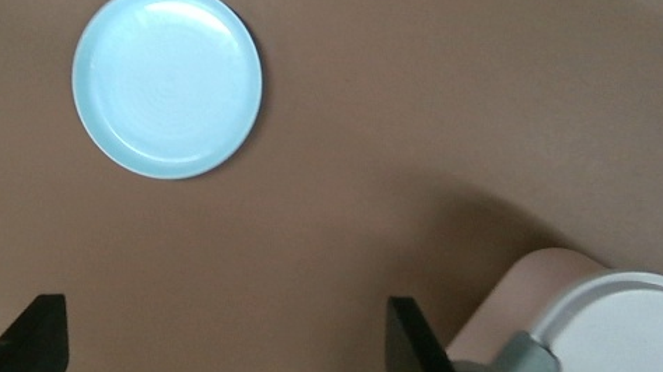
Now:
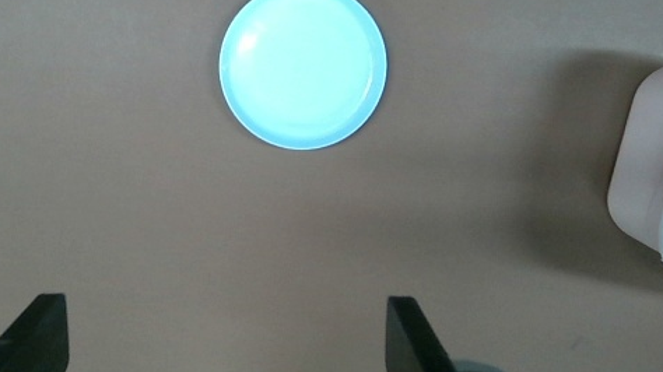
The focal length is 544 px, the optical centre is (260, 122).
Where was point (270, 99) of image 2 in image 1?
[121, 103]
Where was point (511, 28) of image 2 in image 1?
[410, 133]
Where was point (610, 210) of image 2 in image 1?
out of view
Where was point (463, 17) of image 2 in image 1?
[363, 99]
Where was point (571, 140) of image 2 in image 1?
[426, 281]
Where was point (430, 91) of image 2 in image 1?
[295, 165]
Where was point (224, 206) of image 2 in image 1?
[36, 194]
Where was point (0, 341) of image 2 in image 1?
on the gripper
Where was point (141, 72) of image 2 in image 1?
[3, 17]
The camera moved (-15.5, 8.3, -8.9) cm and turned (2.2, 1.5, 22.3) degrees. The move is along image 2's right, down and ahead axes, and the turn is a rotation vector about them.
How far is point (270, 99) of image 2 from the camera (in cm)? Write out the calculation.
In image 1: (121, 103)
Lens distortion: small
Corrected for the turn = (121, 103) rotated by (-2.2, -1.5, -22.3) degrees = (113, 181)
Parallax in x = 113 − 270 = -157 px
Pixels from centre = 113 − 260 = -147 px
Depth = (focal length × move right − pixels from centre × move ahead) / parallax = (544 × (-15.5) − (-147) × (-8.9)) / (-157) = (-8432 − 1308.3) / (-157) = -9740.3 / (-157) = 62.0 cm
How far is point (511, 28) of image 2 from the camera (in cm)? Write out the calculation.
In image 1: (410, 133)
Lens distortion: small
Corrected for the turn = (410, 133) rotated by (-2.2, -1.5, -22.3) degrees = (392, 99)
Parallax in x = 392 − 511 = -119 px
Pixels from centre = 392 − 260 = 132 px
Depth = (focal length × move right − pixels from centre × move ahead) / parallax = (544 × (-15.5) − 132 × (-8.9)) / (-119) = (-8432 − (-1174.8)) / (-119) = -7257.2 / (-119) = 61.0 cm
